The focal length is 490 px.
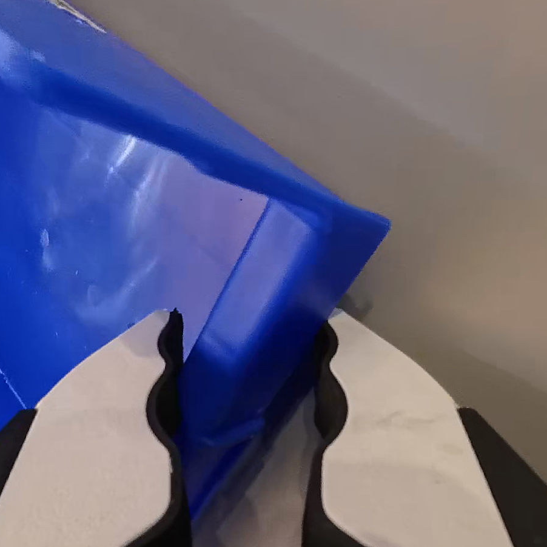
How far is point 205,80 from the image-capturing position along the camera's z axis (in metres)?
0.175

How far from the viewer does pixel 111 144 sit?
200 mm

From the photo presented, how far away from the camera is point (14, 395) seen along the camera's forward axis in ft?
0.823

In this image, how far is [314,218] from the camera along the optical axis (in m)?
0.092

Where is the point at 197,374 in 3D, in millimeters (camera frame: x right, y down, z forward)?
(-18, 25, 111)

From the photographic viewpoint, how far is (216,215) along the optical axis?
166 millimetres

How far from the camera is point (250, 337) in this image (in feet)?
0.337

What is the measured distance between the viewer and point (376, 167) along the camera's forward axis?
141mm

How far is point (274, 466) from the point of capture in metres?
0.161

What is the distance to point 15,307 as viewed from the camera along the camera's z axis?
0.250 metres
